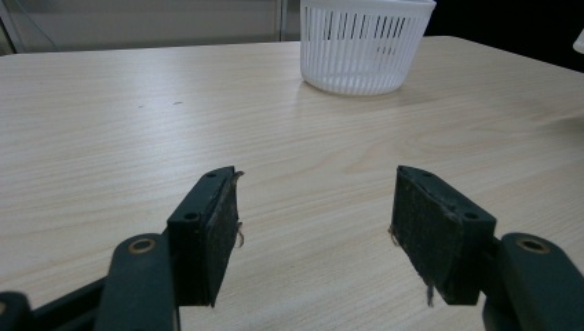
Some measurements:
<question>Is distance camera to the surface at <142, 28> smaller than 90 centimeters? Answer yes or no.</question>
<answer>No</answer>
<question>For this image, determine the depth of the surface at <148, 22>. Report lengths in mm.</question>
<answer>About 1353 millimeters</answer>
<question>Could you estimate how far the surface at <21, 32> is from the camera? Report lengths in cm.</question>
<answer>About 118.3 centimeters</answer>
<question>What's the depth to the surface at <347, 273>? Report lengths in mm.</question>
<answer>About 146 millimeters</answer>
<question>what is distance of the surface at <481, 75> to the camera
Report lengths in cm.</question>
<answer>About 46.3 centimeters</answer>
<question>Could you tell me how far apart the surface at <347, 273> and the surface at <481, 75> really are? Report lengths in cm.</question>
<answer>About 45.9 centimeters</answer>
